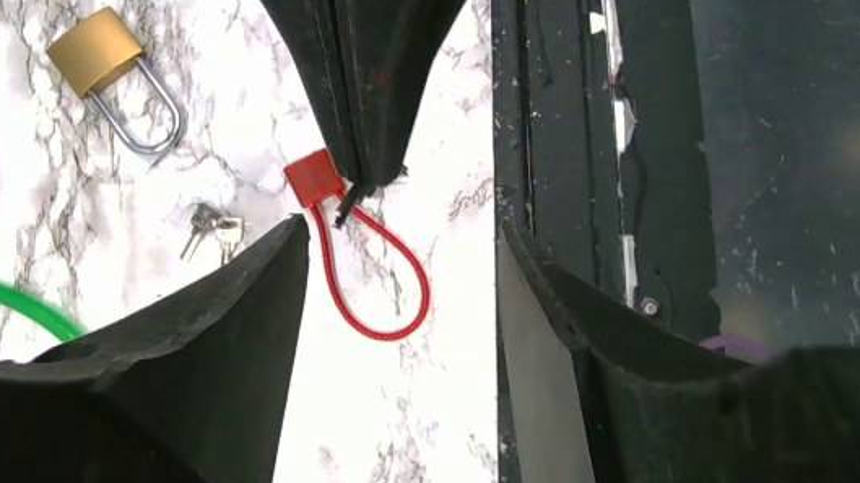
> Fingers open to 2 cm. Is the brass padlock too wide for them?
yes
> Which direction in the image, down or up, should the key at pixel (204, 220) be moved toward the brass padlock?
up
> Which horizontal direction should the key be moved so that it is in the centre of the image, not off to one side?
right
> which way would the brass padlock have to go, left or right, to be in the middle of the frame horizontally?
right
